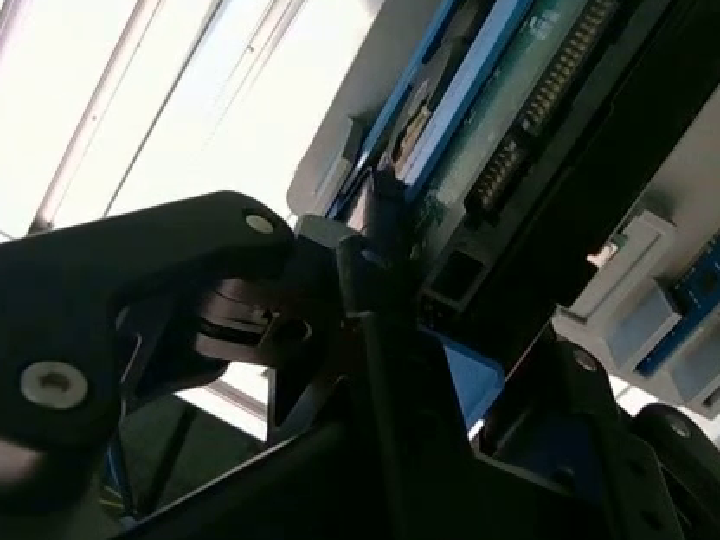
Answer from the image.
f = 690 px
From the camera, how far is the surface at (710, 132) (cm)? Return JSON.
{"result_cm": 24.5}
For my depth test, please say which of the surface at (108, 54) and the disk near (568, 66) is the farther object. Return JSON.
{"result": "surface at (108, 54)"}
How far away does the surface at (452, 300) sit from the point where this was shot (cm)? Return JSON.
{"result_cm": 11.8}
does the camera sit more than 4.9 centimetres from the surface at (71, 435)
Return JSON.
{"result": true}
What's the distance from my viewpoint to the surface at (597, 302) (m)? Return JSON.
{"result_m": 0.275}
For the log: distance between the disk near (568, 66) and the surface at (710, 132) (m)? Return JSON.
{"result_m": 0.168}
